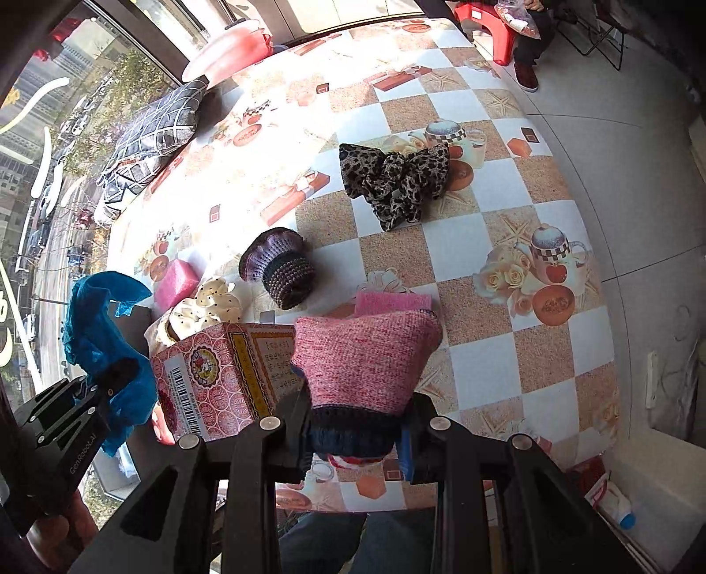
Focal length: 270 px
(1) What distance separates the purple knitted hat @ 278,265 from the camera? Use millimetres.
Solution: The camera is separated from the purple knitted hat @ 278,265 by 242 millimetres.
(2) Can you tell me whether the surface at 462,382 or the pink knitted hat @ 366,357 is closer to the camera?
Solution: In the depth comparison of the surface at 462,382 and the pink knitted hat @ 366,357, the closer one is the pink knitted hat @ 366,357.
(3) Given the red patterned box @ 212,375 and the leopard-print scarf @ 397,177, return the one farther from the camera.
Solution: Of the pair the red patterned box @ 212,375 and the leopard-print scarf @ 397,177, the one farther out is the leopard-print scarf.
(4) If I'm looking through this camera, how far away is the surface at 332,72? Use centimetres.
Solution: The surface at 332,72 appears at a camera distance of 32 centimetres.
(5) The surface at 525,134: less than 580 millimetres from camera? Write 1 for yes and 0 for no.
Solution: 1
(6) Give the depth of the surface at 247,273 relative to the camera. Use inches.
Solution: The surface at 247,273 sits 10 inches from the camera.
